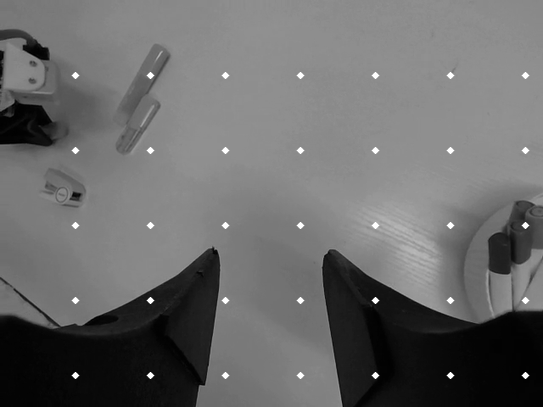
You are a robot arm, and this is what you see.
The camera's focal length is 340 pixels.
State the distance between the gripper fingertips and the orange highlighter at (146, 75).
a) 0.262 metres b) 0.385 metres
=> b)
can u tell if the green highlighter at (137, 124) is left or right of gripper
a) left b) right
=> a)
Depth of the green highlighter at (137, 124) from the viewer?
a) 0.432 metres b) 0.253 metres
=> a)
